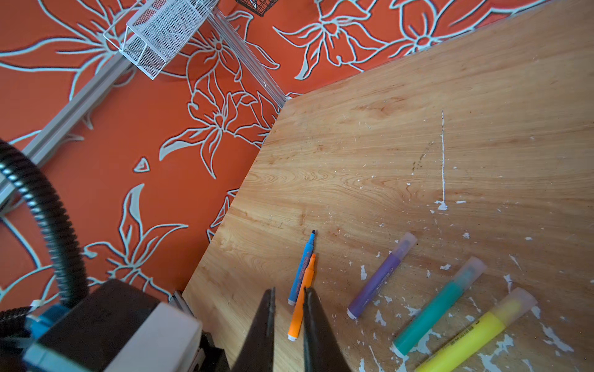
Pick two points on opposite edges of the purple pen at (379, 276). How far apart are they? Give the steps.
Physical size ≈ 13.2 cm
Edge pixels: (349, 316), (412, 235)
Size in the image = √((412 - 349)² + (316 - 235)²) = 103 px
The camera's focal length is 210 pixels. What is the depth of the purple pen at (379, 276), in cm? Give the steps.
Depth = focal length · physical size / size in the image = 210 · 13.2 / 103 = 26.9 cm
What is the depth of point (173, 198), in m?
0.610
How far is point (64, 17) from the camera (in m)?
0.456
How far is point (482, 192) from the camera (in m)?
0.265
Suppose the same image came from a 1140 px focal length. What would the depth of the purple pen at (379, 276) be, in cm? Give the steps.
Depth = focal length · physical size / size in the image = 1140 · 13.2 / 103 = 146.1 cm
